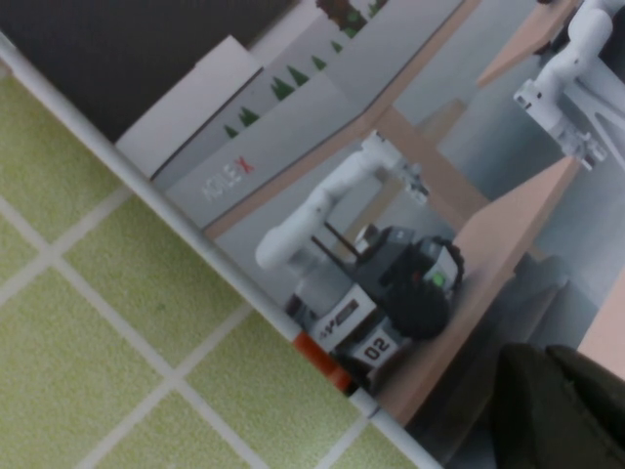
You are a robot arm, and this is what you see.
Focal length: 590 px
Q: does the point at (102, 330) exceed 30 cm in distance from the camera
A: No
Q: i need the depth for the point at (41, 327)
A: Around 14.1 cm
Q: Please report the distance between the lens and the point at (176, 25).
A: Around 13.2 cm
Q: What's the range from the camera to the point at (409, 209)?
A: Around 13.5 cm
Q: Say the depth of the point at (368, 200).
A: Around 13.4 cm
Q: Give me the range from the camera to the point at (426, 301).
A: Around 13.1 cm
